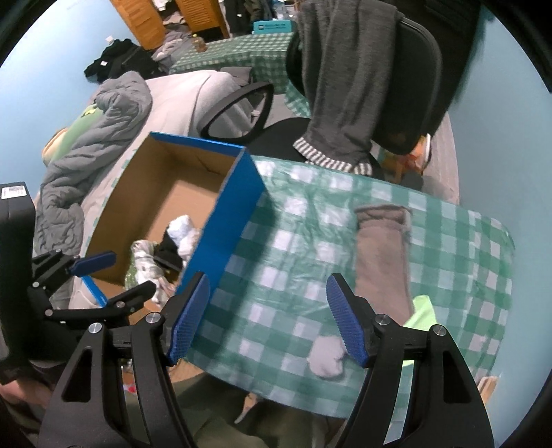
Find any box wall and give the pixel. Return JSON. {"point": [224, 227]}
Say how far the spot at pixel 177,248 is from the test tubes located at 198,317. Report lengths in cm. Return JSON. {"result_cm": null}
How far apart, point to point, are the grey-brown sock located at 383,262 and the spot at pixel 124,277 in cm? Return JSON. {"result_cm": 47}
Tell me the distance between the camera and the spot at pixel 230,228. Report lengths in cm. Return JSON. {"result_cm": 29}
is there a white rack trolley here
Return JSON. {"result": false}
